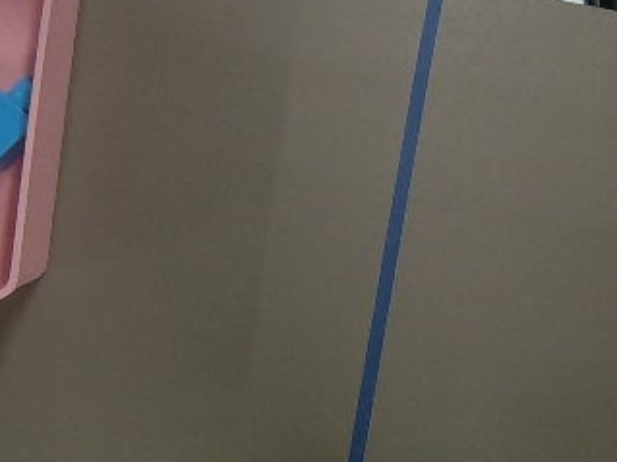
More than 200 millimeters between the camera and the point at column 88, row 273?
yes
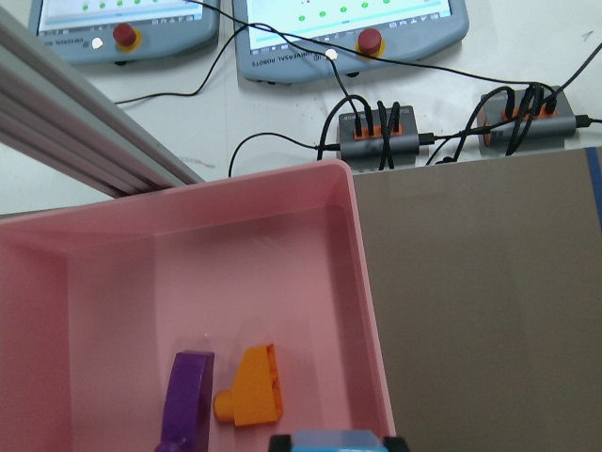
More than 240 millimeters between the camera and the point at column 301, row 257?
yes
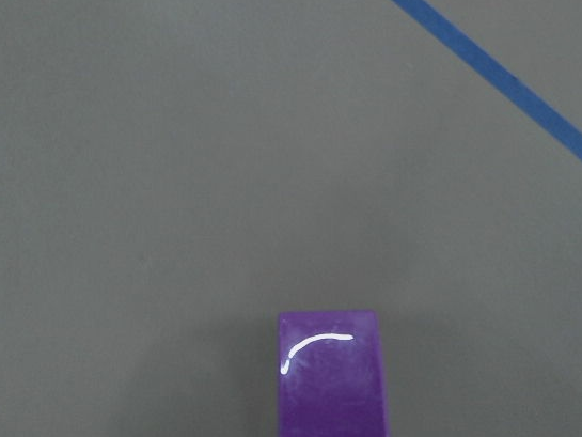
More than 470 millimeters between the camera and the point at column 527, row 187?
no
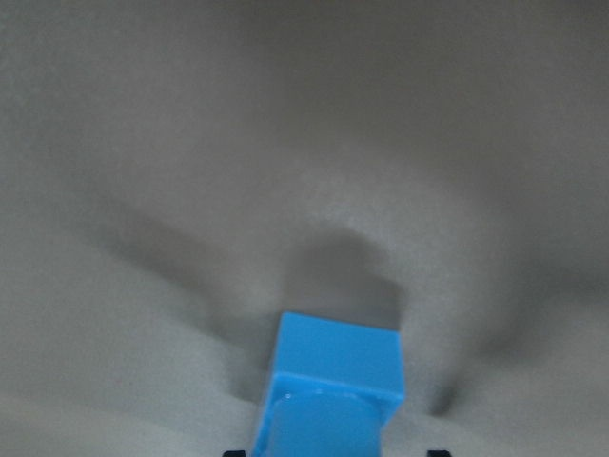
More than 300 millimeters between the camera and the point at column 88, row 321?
no
